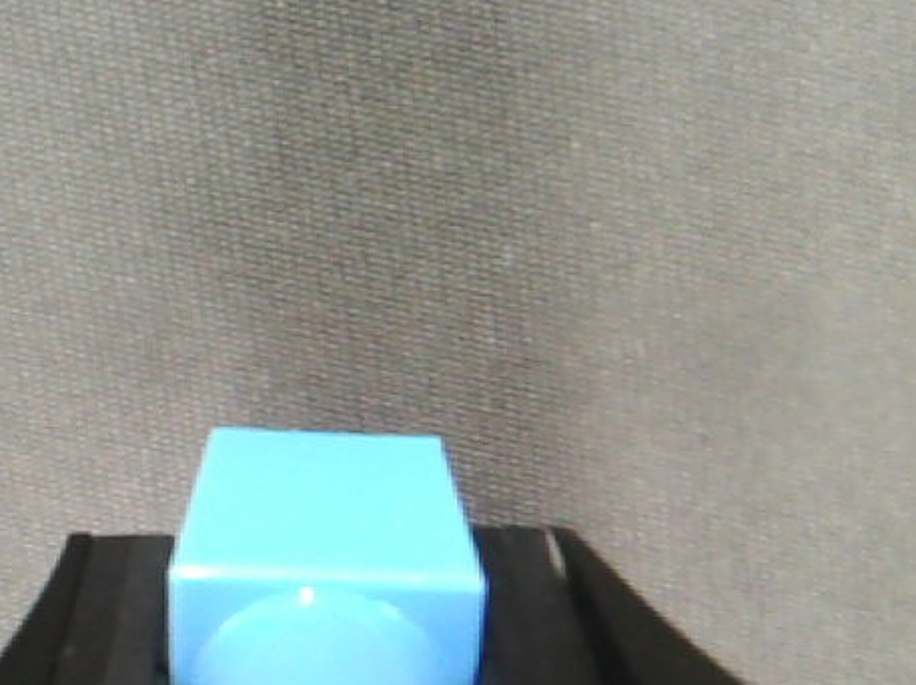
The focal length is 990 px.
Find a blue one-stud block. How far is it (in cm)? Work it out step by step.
Pixel: (327, 589)
Endpoints: (168, 639), (477, 642)
Apparent span = √((477 − 168)² + (642 − 639)²) = 309 px
Physical span ≈ 2.7 cm
Distance from the camera = focal length × physical span ÷ apparent span = 990 × 2.7 ÷ 309 = 8.7 cm
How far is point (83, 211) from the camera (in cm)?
20.0
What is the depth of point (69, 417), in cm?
20.6
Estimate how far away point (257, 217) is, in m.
0.196
